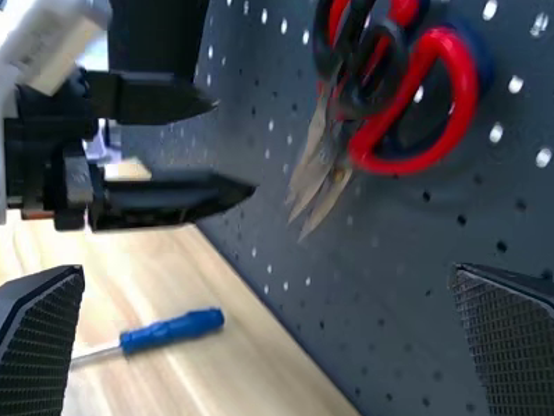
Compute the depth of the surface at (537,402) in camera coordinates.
Close to 8.2 centimetres.
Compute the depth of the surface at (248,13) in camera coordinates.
Close to 37.8 centimetres.
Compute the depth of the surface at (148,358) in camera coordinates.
Close to 40.5 centimetres.
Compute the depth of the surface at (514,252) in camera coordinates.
Close to 25.4 centimetres.
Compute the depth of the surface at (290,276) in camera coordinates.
Close to 42.4 centimetres.
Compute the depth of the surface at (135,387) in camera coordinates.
Close to 38.1 centimetres.
